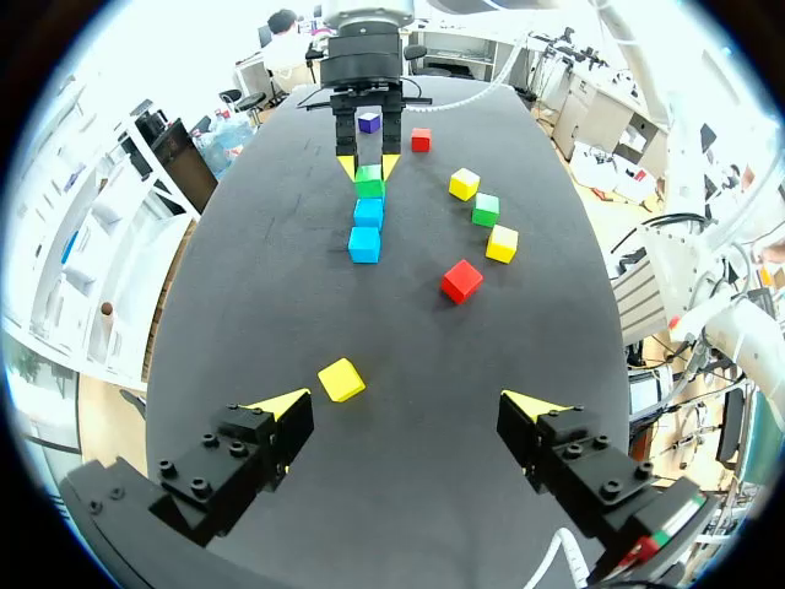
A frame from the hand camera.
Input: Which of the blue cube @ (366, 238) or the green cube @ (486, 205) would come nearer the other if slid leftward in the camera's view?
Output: The green cube
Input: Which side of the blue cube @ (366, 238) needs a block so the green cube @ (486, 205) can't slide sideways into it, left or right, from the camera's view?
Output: Right
